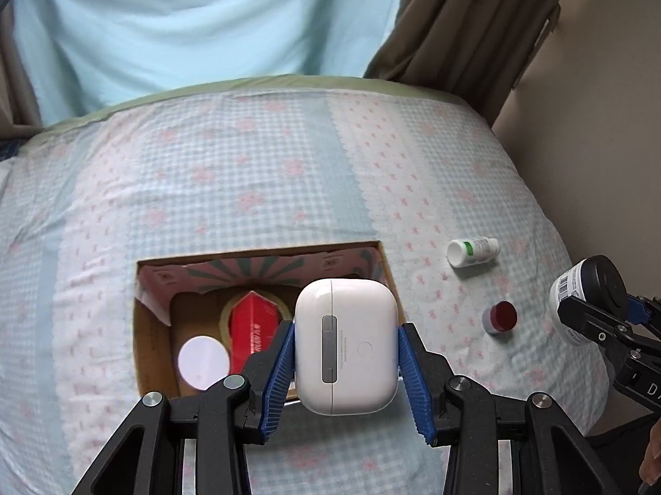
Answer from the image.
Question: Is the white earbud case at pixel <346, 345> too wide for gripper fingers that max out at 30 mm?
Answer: yep

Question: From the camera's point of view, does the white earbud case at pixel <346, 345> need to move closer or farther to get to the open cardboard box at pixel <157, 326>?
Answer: farther

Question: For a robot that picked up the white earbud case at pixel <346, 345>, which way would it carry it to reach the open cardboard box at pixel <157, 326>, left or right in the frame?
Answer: left

